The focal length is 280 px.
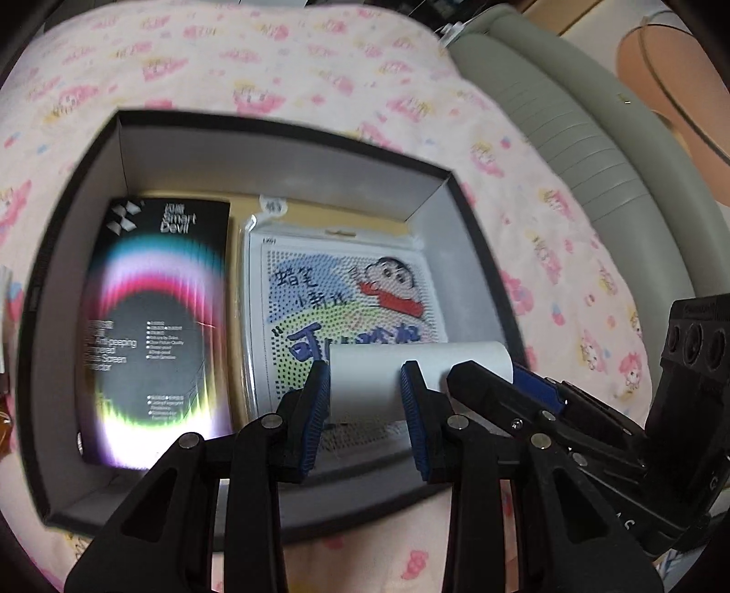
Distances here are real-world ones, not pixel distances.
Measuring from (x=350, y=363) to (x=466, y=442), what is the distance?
66mm

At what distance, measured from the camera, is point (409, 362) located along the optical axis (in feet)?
0.39

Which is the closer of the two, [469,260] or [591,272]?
[469,260]

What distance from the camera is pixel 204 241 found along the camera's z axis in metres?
0.17

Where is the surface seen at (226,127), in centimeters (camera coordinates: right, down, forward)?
(-9.4, -11.7, 15.0)

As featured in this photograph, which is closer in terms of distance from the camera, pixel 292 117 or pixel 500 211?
pixel 292 117

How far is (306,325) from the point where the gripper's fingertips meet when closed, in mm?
68

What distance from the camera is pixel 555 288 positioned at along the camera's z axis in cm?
35.3

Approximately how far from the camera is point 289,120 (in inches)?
12.06

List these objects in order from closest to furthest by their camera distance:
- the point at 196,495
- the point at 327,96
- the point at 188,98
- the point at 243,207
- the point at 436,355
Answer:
1. the point at 196,495
2. the point at 436,355
3. the point at 243,207
4. the point at 188,98
5. the point at 327,96

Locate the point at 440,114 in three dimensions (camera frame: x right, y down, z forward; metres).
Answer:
(0.154, -0.363, 0.456)

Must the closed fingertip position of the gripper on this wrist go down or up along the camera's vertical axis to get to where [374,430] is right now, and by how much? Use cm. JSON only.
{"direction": "down", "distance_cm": 5.7}

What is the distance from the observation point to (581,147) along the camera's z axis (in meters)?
0.50

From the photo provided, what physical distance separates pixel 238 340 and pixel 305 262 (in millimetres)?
76

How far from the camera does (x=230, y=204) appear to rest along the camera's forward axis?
0.19 metres

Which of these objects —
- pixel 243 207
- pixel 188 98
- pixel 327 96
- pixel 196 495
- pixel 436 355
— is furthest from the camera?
pixel 327 96

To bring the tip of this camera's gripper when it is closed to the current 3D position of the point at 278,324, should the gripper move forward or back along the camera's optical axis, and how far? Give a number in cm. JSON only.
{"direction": "forward", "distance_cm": 4.5}

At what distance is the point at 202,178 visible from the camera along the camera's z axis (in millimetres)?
183

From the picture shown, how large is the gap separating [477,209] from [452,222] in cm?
15.5

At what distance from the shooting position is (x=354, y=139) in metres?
0.19

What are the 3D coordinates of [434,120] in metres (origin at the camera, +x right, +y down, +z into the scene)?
(0.136, -0.339, 0.447)

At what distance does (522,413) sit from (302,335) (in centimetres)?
13.9

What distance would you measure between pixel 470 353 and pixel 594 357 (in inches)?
14.13

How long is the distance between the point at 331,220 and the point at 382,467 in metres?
0.21

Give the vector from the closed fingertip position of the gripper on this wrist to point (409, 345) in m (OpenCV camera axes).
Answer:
(0.023, -0.011, 0.005)

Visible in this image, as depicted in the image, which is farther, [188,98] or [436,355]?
[188,98]

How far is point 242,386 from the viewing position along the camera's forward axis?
0.15m
